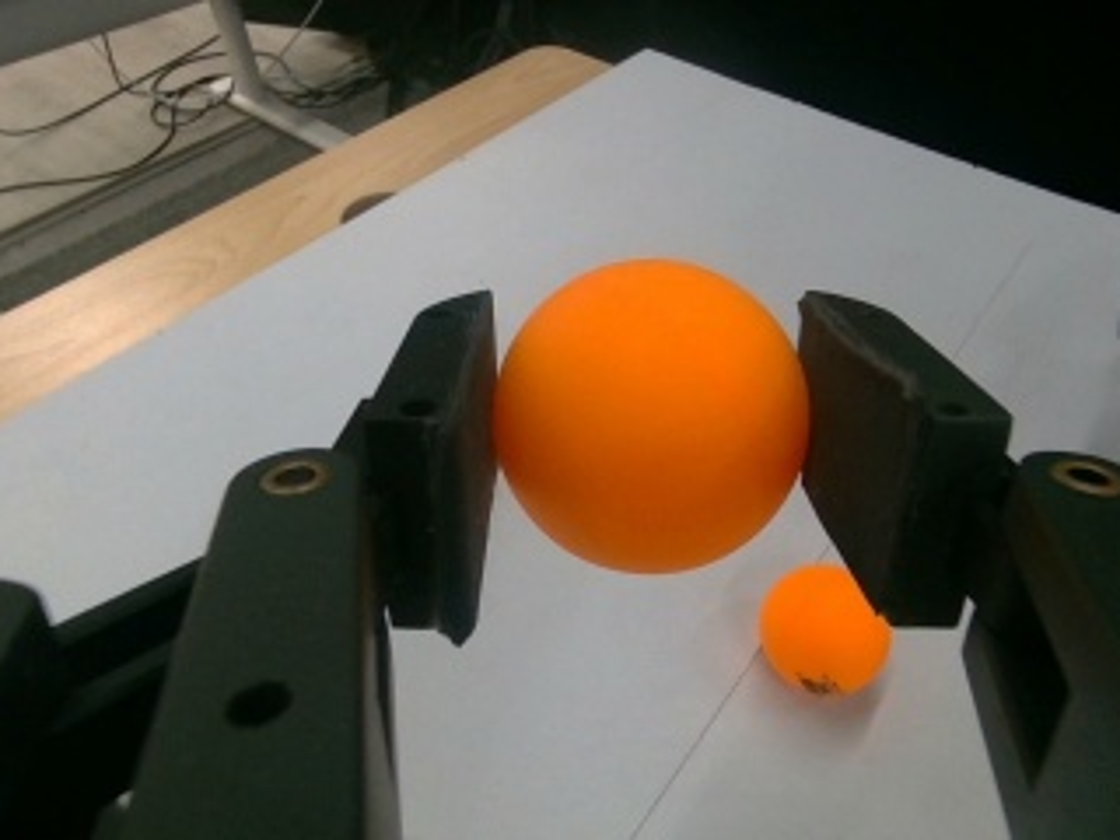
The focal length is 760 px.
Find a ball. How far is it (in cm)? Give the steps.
Pixel: (824, 631)
Edge pixels: (761, 630), (890, 630)
Span in the image = 890 - 761 = 129 px
Physical span ≈ 3.8 cm
Depth = focal length × physical span / span in the image = 760 × 3.8 / 129 = 22.4 cm
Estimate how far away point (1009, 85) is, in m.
1.039
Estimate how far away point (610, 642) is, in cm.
25.7
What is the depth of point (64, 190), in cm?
163.4
